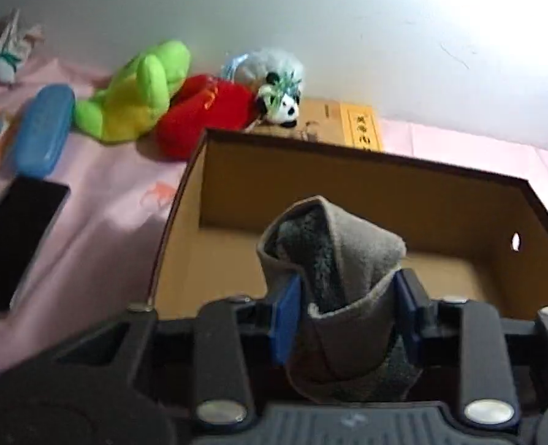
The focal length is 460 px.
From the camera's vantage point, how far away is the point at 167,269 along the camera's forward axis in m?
0.302

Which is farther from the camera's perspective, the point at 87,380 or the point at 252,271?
the point at 252,271

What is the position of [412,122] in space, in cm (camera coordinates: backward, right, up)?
(-70.0, 22.2, 16.0)

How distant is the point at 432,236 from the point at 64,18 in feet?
2.063

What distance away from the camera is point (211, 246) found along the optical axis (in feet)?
1.437

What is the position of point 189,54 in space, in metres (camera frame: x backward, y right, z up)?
(-0.624, -0.130, 0.238)

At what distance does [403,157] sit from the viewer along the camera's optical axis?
404 mm

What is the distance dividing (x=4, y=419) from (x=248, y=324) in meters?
0.062

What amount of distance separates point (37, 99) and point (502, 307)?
23.41 inches

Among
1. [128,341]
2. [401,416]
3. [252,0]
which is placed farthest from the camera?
[252,0]

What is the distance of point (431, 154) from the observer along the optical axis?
24.79 inches

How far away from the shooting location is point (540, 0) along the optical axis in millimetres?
544

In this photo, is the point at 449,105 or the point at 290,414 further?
the point at 449,105

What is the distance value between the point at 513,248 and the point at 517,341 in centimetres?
39.0

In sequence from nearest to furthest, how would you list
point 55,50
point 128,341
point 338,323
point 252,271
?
point 128,341 < point 338,323 < point 252,271 < point 55,50

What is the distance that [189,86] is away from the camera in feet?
2.051

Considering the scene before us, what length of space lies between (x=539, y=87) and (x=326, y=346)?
2.297 feet

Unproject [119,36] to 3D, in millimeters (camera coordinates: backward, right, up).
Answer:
(-639, -250, 276)

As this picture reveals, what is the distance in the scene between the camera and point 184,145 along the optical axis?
1.738 feet

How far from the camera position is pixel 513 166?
2.097 feet

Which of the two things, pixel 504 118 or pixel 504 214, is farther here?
pixel 504 118

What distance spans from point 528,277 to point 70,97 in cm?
57.2

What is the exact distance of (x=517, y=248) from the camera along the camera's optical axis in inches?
16.32
